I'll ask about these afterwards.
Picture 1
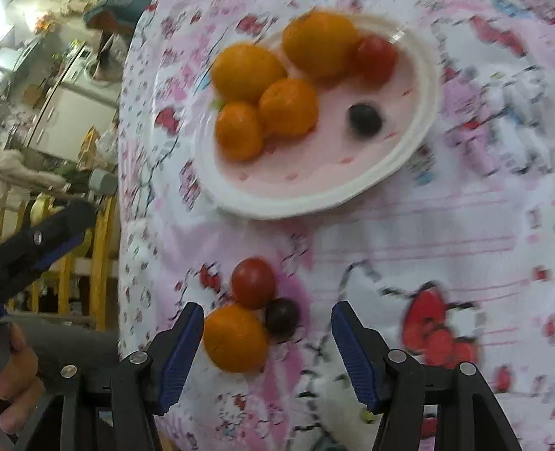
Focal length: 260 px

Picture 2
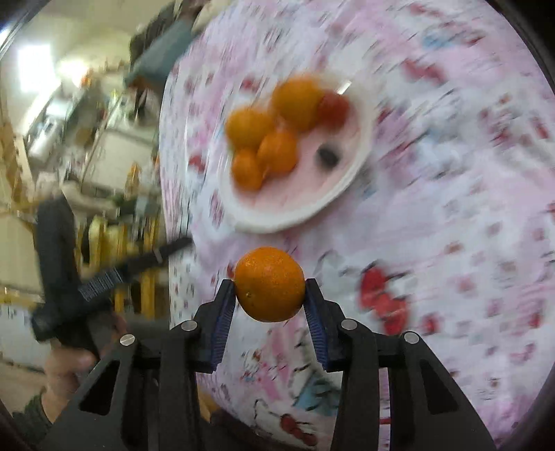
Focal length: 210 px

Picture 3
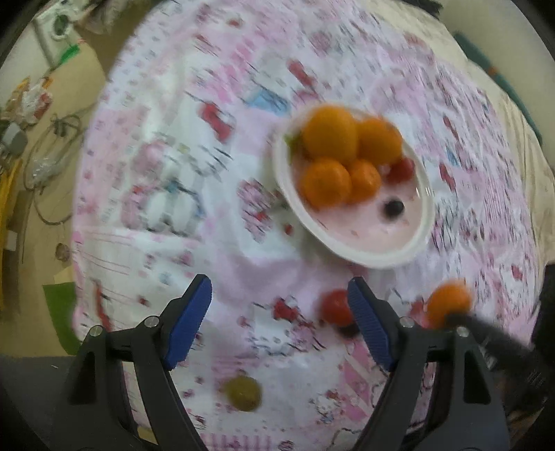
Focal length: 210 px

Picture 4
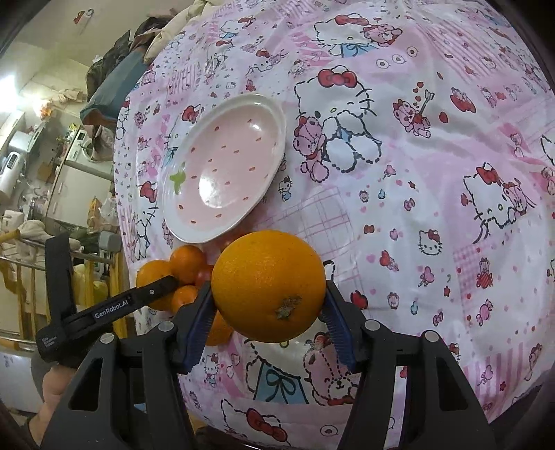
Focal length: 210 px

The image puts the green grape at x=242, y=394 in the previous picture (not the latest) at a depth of 11.5 centimetres.
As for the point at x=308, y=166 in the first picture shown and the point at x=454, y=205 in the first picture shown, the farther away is the point at x=308, y=166 in the first picture shown.
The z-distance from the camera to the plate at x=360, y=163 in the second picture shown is 14.4 centimetres.
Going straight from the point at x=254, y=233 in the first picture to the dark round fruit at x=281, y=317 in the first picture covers 6.2 centimetres.
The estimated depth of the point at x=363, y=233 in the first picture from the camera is 13.7 centimetres.
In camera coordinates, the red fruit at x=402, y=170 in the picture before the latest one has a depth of 21.5 centimetres.
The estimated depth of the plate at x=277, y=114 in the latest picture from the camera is 20.4 centimetres.
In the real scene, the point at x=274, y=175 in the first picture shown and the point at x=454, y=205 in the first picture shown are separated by 12.0 centimetres, point to point.
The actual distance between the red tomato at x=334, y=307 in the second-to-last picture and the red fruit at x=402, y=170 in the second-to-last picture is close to 17.2 centimetres.
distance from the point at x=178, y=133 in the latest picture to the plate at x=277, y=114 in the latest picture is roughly 21.9 centimetres
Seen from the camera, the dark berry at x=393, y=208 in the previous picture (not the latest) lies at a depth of 20.9 centimetres.
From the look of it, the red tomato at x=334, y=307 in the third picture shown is 16.3 centimetres from the camera.
